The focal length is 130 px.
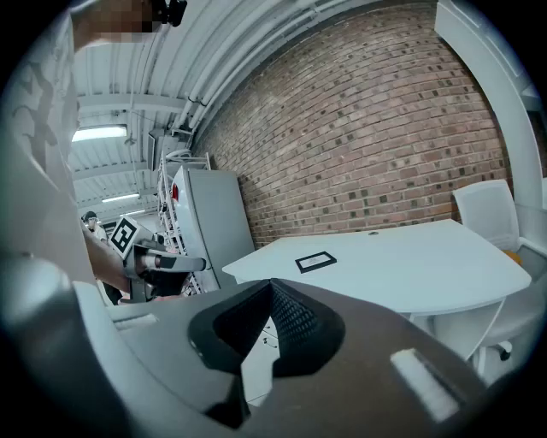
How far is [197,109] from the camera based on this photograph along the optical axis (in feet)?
4.057

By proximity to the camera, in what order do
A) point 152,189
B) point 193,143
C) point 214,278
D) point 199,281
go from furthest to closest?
1. point 152,189
2. point 193,143
3. point 199,281
4. point 214,278

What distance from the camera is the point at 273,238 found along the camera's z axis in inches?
48.60

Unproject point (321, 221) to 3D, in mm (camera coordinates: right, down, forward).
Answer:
(362, 25, 895)

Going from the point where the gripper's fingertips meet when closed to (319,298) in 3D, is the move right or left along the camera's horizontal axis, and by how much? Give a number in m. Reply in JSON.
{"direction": "right", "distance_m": 0.036}

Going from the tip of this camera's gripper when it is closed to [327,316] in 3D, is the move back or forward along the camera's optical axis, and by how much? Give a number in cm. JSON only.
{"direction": "back", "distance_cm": 5.6}

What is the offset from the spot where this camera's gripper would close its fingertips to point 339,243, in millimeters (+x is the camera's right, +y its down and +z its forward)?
(380, 88, 544)

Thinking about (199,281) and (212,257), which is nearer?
(212,257)

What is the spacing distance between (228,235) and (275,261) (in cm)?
64.2

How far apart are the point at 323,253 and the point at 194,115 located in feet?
7.111

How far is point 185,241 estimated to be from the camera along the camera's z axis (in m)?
1.154

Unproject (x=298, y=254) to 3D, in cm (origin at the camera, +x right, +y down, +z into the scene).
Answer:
(14.5, 19.7, 66.5)

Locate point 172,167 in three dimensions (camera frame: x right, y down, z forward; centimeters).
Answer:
(-125.8, -64.0, 133.5)

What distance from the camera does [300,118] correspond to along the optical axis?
811 mm

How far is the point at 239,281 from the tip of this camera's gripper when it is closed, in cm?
56.1

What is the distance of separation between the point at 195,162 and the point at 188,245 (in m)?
1.156

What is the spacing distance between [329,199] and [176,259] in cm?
87.3

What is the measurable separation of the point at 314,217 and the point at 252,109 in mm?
1218

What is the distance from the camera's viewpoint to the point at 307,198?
3.067ft

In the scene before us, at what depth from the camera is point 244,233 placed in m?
1.289

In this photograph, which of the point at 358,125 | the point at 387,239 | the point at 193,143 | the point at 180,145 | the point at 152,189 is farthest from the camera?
the point at 152,189

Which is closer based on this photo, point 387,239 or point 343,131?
point 387,239

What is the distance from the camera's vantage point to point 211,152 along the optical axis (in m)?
1.709

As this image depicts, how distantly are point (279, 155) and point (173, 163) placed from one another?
1.326 meters

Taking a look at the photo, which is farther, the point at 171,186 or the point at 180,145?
the point at 180,145

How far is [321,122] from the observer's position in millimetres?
728

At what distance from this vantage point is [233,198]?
4.098 feet
